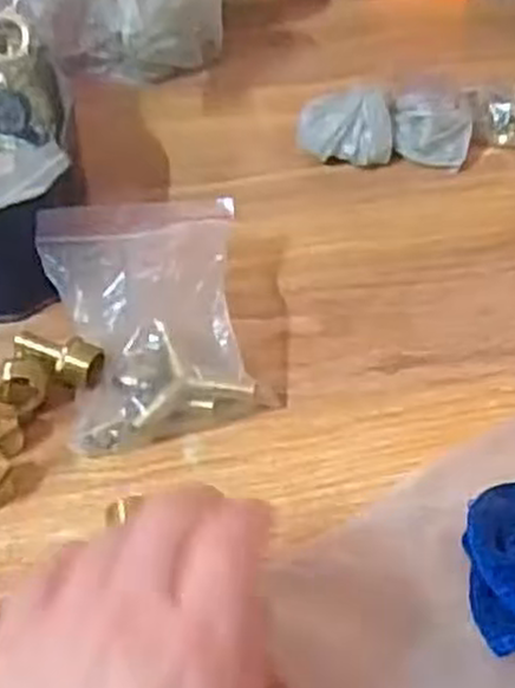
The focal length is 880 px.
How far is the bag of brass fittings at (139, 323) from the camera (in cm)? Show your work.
Edges: (130, 203), (159, 440)
Actual size ≈ 11.4 cm
Apparent size = sqrt((159 - 130)^2 + (440 - 203)^2) = 239 px
Depth = focal length * actual size / apparent size = 880 * 11.4 / 239 = 42.0 cm
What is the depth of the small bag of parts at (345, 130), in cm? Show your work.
Edges: (296, 126), (393, 126)
Actual size ≈ 6.1 cm
Apparent size = 393 - 296 = 97 px
Depth = focal length * actual size / apparent size = 880 * 6.1 / 97 = 55.3 cm
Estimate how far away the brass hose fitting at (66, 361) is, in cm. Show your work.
Edges: (14, 336), (98, 380)
Actual size ≈ 4.3 cm
Apparent size = sqrt((98 - 14)^2 + (380 - 336)^2) = 95 px
Depth = focal length * actual size / apparent size = 880 * 4.3 / 95 = 39.8 cm
